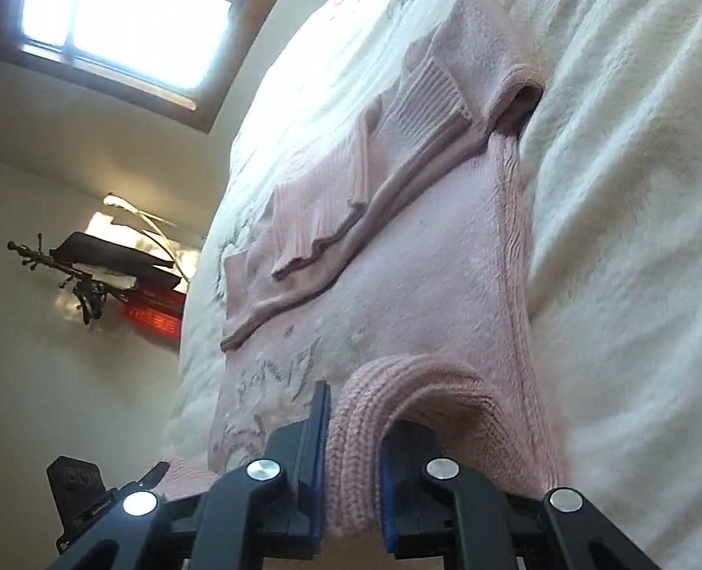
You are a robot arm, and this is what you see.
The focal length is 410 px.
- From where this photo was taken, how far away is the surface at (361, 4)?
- approx. 79.3 centimeters
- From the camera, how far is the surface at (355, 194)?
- approx. 35.3 centimeters
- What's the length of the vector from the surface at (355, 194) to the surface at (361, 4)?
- approx. 73.5 centimeters
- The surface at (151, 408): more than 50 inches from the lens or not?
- yes
